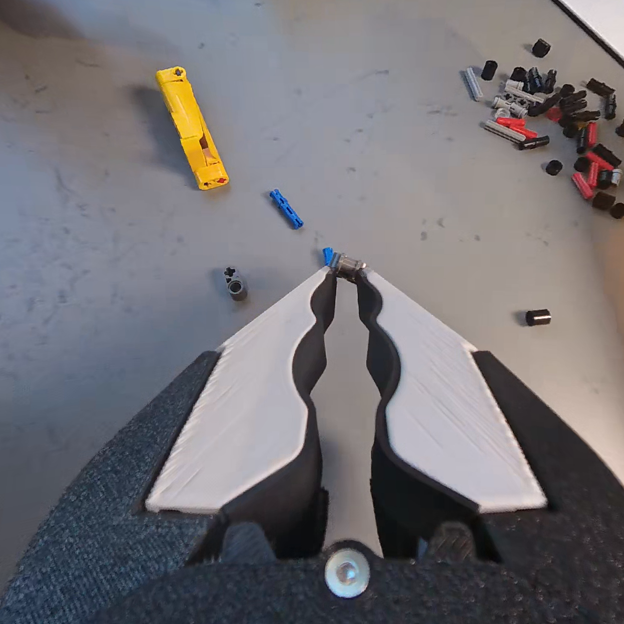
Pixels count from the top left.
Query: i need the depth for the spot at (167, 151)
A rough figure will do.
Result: About 9 in.
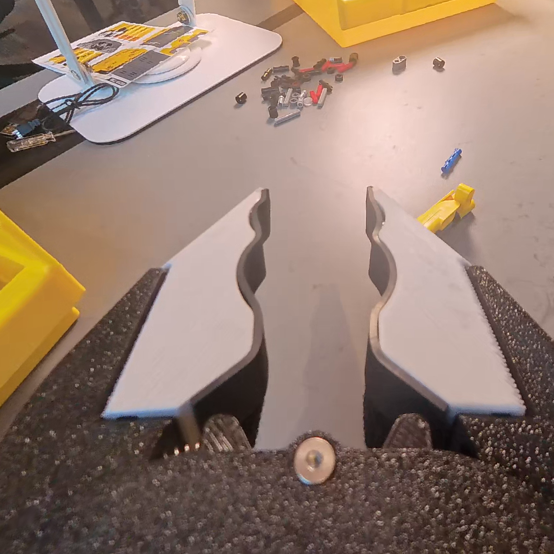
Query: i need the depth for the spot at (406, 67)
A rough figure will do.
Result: About 12 in.
